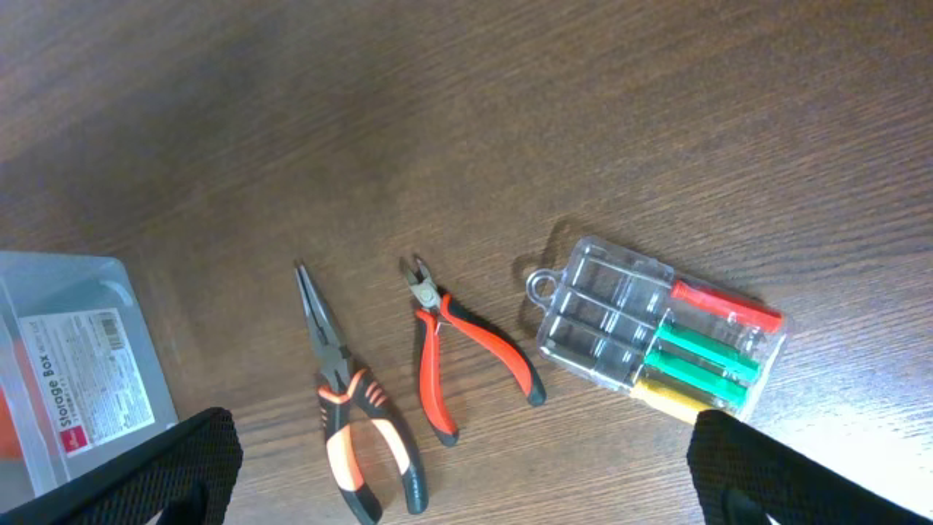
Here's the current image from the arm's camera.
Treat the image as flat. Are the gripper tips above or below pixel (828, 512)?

above

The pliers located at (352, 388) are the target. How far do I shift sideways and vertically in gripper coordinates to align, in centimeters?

6.8 centimetres to the left, 11.8 centimetres down

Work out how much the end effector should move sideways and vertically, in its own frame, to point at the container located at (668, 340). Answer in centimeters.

10.8 centimetres to the right, 7.1 centimetres down

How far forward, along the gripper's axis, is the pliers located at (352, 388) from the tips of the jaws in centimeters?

approximately 15.6 centimetres

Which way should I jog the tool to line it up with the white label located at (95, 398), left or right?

left

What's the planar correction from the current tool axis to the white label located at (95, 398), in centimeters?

21.4 centimetres to the left, 11.5 centimetres down

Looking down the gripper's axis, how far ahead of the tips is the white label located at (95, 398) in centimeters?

approximately 14.1 centimetres

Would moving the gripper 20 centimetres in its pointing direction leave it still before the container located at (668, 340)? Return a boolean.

false

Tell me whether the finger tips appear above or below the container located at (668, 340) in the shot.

below

